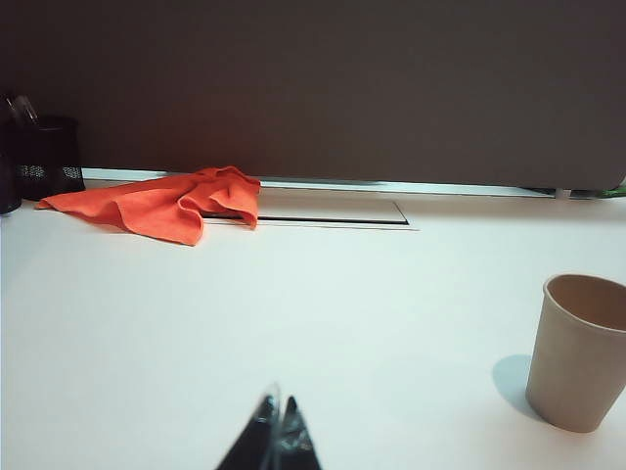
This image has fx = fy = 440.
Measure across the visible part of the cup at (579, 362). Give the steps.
Real size ≈ 11.2 cm
Edges: (568, 430), (594, 276)
Size in pixels = √((594 − 568)² + (430 − 276)²) = 156 px
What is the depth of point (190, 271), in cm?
47.0
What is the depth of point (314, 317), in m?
0.413
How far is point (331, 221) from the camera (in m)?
0.620
